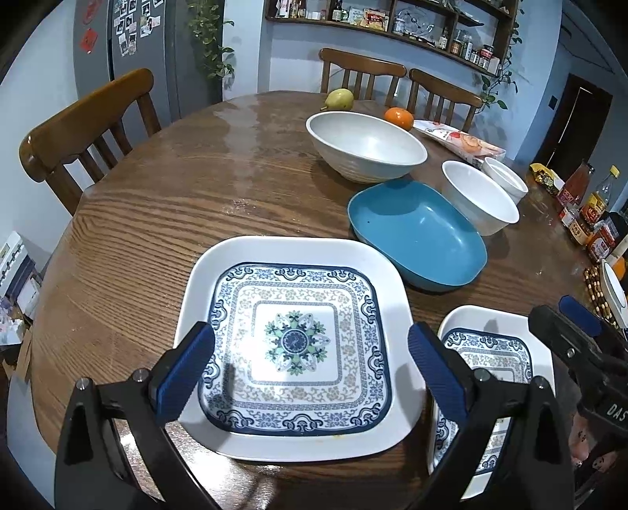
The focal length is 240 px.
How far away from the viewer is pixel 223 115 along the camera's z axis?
1.268ft

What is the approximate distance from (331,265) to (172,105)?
115.3 centimetres

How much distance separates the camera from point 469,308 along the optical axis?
0.500ft

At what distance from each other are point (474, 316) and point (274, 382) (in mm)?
155

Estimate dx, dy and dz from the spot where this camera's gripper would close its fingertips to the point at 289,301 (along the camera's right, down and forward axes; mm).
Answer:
(-18, -4, 31)

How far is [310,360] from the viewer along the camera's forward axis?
0.450ft

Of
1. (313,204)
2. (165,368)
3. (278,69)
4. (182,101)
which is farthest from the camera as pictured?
(278,69)

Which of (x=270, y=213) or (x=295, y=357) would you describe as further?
(x=270, y=213)

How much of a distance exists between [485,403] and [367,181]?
0.742 ft

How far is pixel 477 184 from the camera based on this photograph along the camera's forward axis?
26.3cm

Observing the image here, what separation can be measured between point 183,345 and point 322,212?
0.576ft

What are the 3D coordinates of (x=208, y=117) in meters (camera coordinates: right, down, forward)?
(-0.207, -0.271, 0.379)

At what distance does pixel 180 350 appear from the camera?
0.260 ft

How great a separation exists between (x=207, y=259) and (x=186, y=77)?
3.927 feet

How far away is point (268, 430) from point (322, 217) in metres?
0.180

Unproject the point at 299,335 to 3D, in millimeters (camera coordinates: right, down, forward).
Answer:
(-10, 50, 147)

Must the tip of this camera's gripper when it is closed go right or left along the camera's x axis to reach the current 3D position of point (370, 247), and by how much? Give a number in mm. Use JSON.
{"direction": "right", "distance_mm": 41}

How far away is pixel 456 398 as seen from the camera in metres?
0.061

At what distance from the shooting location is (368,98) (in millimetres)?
1004

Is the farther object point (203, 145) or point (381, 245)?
point (203, 145)

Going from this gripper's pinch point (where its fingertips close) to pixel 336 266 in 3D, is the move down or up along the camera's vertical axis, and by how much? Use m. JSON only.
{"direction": "up", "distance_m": 0.027}

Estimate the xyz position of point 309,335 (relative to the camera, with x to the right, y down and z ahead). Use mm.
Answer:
(-4, 50, 148)

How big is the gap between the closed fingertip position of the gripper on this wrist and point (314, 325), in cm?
2.4

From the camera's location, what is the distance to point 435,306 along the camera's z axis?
0.175m

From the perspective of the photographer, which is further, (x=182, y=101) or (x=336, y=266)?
(x=182, y=101)

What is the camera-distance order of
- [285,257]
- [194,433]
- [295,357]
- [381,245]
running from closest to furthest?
[194,433] < [295,357] < [285,257] < [381,245]

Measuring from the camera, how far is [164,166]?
0.851ft
